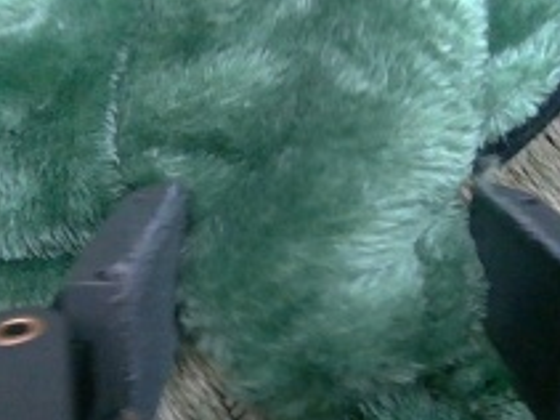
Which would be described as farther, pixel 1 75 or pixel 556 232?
pixel 1 75

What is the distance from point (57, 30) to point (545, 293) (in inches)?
3.48

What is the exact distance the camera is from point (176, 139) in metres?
0.097

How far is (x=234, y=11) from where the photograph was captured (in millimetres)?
93

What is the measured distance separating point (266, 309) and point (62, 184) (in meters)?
0.044

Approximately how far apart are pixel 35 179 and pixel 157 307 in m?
0.040

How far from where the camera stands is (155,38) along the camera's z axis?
98 mm

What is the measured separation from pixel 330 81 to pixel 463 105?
0.028 metres

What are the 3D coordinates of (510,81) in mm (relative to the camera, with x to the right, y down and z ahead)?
(37, -21, 92)

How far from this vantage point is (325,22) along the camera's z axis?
8.7 centimetres

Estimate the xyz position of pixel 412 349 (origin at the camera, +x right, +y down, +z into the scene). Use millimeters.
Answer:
(20, 21, 90)

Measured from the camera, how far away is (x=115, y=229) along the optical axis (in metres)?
0.083

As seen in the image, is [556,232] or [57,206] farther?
[57,206]

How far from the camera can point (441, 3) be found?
79 millimetres

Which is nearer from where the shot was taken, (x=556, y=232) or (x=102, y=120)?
(x=556, y=232)

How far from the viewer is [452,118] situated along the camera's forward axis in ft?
0.283

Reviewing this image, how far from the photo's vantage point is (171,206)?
9.2 centimetres
